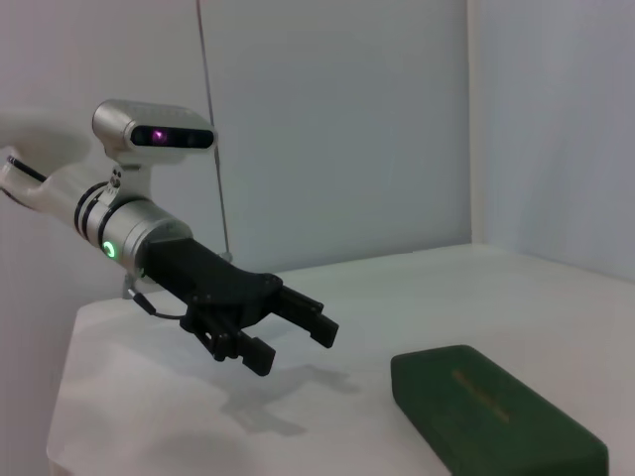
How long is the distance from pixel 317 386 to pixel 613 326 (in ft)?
0.974

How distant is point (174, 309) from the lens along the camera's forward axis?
2.278 ft

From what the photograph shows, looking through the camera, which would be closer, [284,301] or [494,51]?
[284,301]

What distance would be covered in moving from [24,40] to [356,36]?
0.400 meters

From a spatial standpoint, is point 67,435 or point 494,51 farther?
point 494,51

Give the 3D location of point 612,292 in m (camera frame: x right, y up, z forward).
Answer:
(0.320, -0.058, 0.673)

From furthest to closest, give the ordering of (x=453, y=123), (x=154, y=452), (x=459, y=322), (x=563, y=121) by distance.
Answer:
1. (x=453, y=123)
2. (x=563, y=121)
3. (x=459, y=322)
4. (x=154, y=452)

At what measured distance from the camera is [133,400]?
18.87 inches

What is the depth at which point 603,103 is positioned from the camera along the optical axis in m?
0.668

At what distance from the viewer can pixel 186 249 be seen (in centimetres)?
45.0

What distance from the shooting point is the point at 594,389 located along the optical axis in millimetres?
459

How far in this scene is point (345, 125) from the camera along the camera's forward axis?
828mm

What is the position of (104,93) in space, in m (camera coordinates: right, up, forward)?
(-0.258, 0.172, 0.712)

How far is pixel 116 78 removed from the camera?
71.1 centimetres

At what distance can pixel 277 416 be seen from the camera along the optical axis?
0.443 m

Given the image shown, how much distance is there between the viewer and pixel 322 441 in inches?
16.00

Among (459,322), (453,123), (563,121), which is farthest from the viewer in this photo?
(453,123)

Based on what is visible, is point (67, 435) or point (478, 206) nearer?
point (67, 435)

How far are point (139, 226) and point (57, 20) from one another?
1.191ft

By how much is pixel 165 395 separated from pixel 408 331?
9.40 inches

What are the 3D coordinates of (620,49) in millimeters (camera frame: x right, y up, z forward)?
(309, 199, 633)

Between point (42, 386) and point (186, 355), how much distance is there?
31.7 cm

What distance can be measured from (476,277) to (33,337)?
0.558 m
